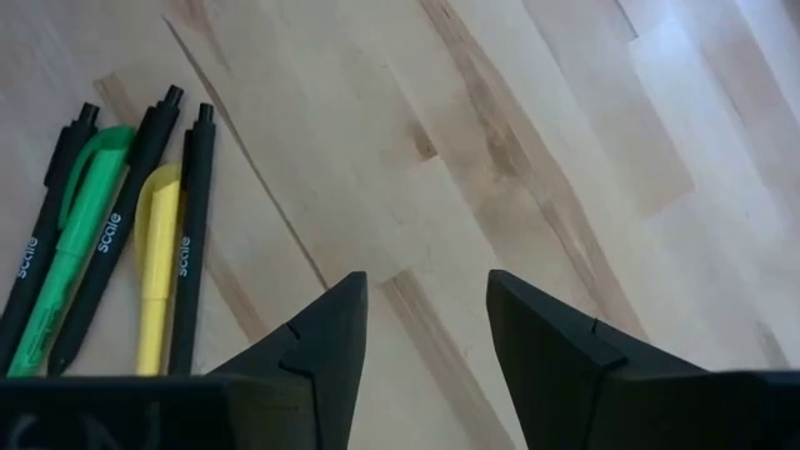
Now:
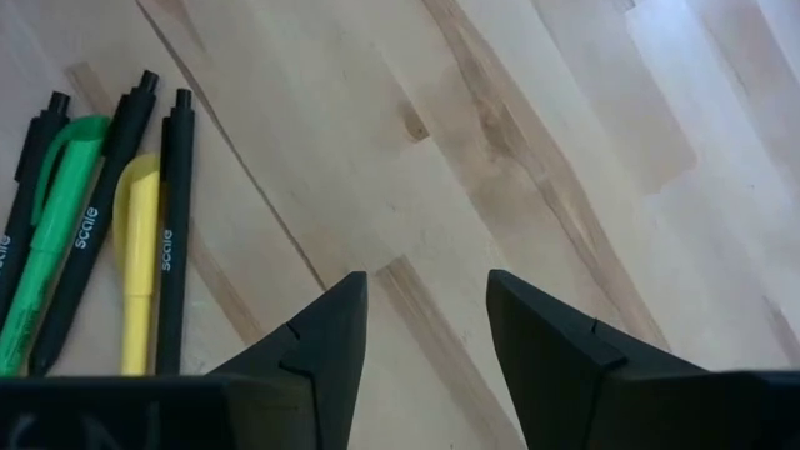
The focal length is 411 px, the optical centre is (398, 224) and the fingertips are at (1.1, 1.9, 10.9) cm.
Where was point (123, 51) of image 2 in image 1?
[151, 66]
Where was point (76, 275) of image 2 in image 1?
[97, 278]
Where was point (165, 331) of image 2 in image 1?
[179, 334]
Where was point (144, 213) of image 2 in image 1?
[164, 220]
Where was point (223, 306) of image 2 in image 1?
[234, 310]
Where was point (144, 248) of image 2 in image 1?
[162, 253]
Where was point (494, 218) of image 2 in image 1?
[497, 236]
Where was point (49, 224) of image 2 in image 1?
[74, 228]
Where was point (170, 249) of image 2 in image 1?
[187, 255]
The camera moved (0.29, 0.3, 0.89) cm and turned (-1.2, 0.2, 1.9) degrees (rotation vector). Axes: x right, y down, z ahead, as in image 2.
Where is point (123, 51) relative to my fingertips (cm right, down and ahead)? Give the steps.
In image 1: (151, 66)
Lens distortion: small
Without the rotation = (151, 66) rotated by (1.2, -0.2, -1.9) degrees = (142, 64)
Disparity in x = 142 - 123 = 19 px
Pixels from centre = 142 - 398 = -256 px
Depth = (focal length × move right - pixels from centre × move ahead) / disparity = (411 × 0.29 - (-256) × 0.89) / 19 = (119.19 - (-227.84)) / 19 = 347.03 / 19 = 18.3 cm
Right of the camera ≈ -12.5 cm
Down from the camera ≈ -7.8 cm
From the fingertips = (right, down, depth) - fingertips = (-12.5, -7.8, 18.3) - (1.1, 1.9, 10.9) = (-13.6, -9.7, 7.4) cm
Between the fingers? no
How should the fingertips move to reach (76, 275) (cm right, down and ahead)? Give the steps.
In image 1: (97, 278)
Lens distortion: small
Without the rotation = (97, 278) rotated by (1.2, -0.2, -1.9) degrees = (97, 279)
Disparity in x = 97 - 76 = 21 px
Pixels from centre = 97 - 398 = -301 px
Depth = (focal length × move right - pixels from centre × move ahead) / disparity = (411 × 0.29 - (-301) × 0.89) / 21 = (119.19 - (-267.89)) / 21 = 387.08 / 21 = 18.4 cm
Right of the camera ≈ -14.6 cm
Down from the camera ≈ 2.3 cm
From the fingertips = (right, down, depth) - fingertips = (-14.6, 2.3, 18.4) - (1.1, 1.9, 10.9) = (-15.7, 0.4, 7.5) cm
Between the fingers? no
